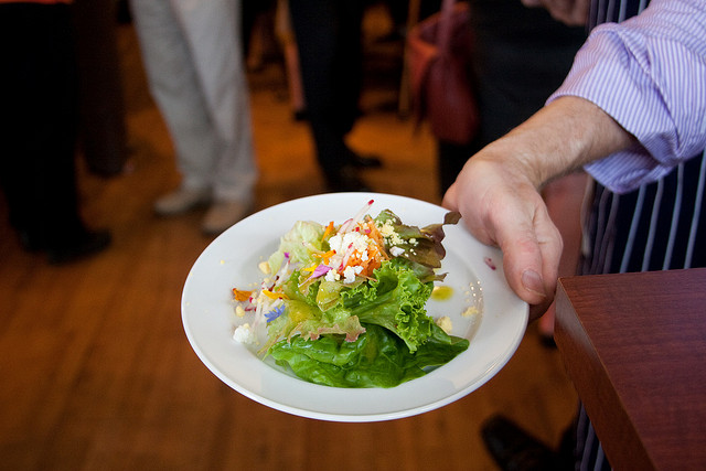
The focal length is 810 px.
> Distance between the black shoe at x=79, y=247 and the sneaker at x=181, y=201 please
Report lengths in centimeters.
37.7 centimeters
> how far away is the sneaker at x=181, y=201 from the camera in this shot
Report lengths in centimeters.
268.8 centimeters
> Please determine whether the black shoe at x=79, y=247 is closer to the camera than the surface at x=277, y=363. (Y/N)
N
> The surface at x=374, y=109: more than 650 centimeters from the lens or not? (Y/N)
N
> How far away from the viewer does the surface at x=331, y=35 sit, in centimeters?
248.9 centimeters
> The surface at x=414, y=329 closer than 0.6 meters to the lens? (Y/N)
N
